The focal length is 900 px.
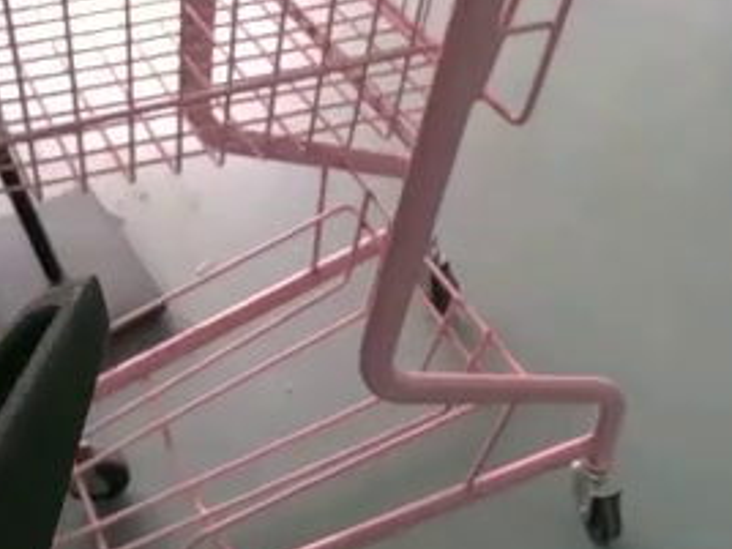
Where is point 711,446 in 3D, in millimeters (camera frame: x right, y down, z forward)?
(435, 217, 1109)

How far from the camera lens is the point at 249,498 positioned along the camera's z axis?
3.390ft

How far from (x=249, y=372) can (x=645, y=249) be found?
0.631 meters

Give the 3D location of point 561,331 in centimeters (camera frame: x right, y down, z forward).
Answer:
(27.3, 8.1, 124.4)

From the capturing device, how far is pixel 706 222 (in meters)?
1.399

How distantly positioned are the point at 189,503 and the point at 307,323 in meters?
0.312

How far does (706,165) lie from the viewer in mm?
1494

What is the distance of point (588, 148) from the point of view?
4.990 ft

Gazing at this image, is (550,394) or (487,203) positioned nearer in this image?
(550,394)

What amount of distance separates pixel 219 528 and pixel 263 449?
135 mm

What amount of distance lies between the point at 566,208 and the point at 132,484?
78.2 cm

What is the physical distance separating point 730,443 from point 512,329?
1.052 ft

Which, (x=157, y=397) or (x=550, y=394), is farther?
(x=157, y=397)

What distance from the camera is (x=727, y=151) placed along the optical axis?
1.517m

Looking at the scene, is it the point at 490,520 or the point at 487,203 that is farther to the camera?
the point at 487,203

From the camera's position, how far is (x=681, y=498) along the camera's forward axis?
1054 mm

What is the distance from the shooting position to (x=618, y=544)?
1012 mm

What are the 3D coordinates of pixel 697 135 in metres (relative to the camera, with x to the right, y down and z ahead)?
(0.569, -0.237, 1.546)

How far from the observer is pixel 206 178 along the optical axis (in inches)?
58.27

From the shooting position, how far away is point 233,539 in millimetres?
998

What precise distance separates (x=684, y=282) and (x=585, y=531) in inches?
18.02
